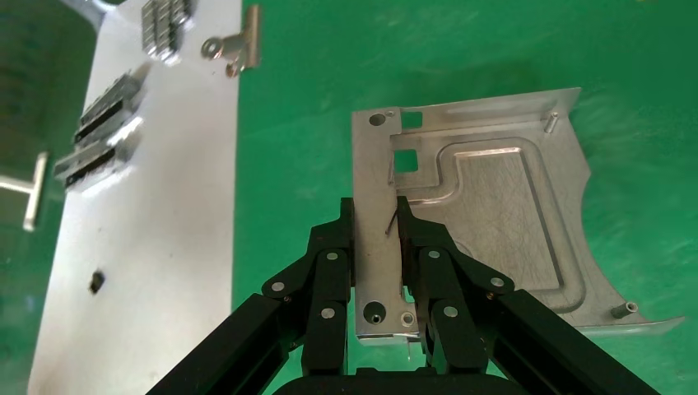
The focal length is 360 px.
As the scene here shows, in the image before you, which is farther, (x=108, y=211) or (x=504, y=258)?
(x=108, y=211)

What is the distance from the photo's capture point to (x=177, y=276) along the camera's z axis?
0.46 meters

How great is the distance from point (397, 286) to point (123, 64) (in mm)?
768

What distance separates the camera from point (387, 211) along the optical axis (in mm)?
157

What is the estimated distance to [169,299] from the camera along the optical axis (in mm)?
455

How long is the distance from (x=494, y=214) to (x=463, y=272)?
0.250 feet

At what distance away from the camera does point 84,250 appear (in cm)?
56.8

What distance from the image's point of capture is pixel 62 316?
545mm

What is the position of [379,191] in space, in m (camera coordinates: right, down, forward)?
(0.013, -0.005, 0.163)

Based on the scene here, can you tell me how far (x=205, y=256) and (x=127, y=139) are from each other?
0.31 metres

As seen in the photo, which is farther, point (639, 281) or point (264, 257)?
point (264, 257)

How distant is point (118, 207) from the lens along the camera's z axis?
0.56 meters

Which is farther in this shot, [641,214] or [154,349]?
[154,349]

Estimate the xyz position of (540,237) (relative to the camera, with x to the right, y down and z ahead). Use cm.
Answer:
(9.0, 1.7, 16.8)

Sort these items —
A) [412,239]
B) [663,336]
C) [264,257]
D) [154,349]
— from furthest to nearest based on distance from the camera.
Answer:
[154,349] > [264,257] > [663,336] > [412,239]

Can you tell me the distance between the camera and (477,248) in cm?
17.2

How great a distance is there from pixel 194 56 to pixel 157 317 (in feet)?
1.35

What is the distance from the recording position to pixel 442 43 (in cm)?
25.8

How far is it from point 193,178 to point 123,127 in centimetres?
23.3

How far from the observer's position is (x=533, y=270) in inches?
6.38

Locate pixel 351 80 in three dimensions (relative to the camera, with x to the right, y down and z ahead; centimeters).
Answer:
(0.1, -9.6, 28.2)

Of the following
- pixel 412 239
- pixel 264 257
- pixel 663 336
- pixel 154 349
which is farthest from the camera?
pixel 154 349

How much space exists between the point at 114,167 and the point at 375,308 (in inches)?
23.71
